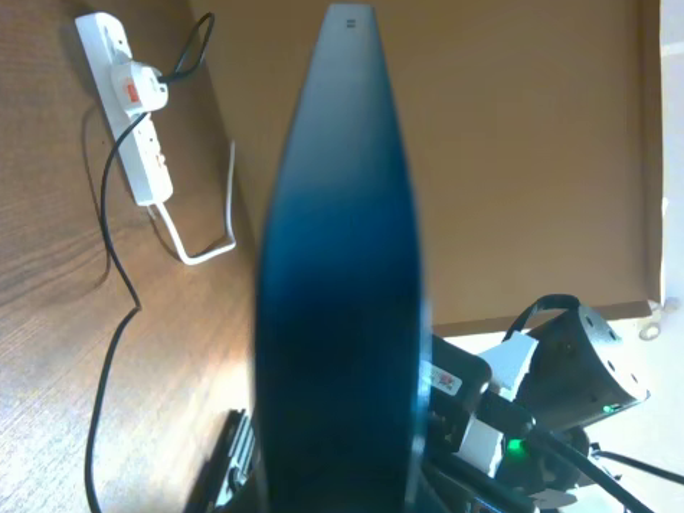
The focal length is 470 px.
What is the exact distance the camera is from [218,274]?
74.5cm

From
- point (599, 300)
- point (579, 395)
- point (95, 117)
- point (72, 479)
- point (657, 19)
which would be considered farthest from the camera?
point (599, 300)

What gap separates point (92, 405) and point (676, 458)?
3.58 metres

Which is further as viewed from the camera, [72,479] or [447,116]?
[447,116]

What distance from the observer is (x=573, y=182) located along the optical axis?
85.4 centimetres

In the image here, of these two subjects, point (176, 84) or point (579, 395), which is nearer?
point (579, 395)

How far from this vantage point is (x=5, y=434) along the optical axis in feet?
1.05

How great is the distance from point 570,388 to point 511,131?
0.69 m

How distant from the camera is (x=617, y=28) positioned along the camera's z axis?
2.562 feet

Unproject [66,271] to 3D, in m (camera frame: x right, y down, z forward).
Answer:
(-0.240, 0.013, 0.409)

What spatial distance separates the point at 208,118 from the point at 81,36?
336 millimetres

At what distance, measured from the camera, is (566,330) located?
25.0 cm

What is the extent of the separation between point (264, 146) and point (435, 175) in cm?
33.0

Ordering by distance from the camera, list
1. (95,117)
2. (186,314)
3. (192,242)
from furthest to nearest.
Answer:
(192,242) → (186,314) → (95,117)

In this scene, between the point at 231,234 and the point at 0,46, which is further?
the point at 231,234

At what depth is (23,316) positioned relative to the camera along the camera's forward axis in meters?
0.35

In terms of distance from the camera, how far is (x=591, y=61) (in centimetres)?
79.8

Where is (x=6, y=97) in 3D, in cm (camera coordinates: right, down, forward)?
(-27.0, -12.8, 37.6)

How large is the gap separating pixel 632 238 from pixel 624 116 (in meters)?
0.23

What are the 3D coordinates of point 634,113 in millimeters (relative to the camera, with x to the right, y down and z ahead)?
(518, -254, 814)

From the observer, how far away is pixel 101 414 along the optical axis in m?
0.42

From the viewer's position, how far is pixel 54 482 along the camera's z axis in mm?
353

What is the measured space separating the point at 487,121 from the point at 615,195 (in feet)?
0.91
